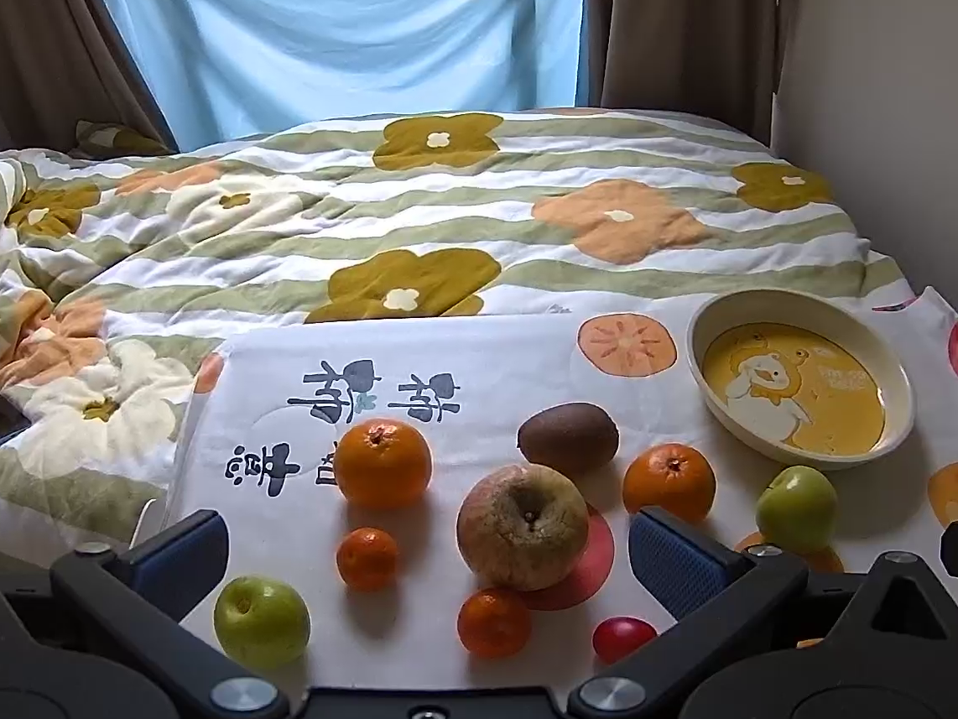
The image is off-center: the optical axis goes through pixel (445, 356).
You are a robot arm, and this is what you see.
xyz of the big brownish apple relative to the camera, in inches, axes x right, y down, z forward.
(1.9, 3.1, 12.5)
